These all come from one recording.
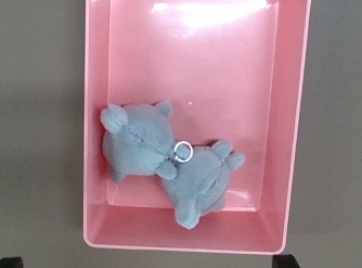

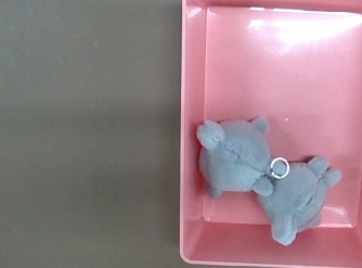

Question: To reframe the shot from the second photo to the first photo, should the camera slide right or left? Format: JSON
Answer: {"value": "right"}

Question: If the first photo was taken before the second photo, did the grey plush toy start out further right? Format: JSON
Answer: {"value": "no"}

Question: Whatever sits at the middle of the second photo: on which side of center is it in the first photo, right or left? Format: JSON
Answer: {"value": "left"}

